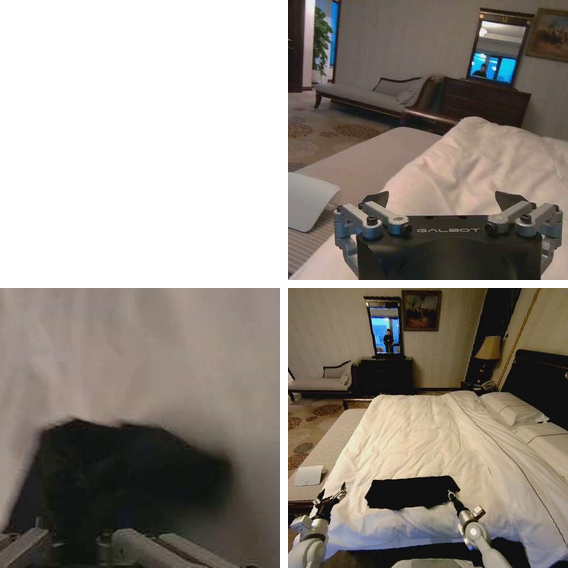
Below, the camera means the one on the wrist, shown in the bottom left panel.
the spot at pixel (x=170, y=368) minus the spot at pixel (x=245, y=398) depth: 0.052 metres
nearer the camera, the spot at pixel (x=136, y=353) or the spot at pixel (x=27, y=442): the spot at pixel (x=136, y=353)
range to the spot at pixel (x=246, y=459): 0.211 metres
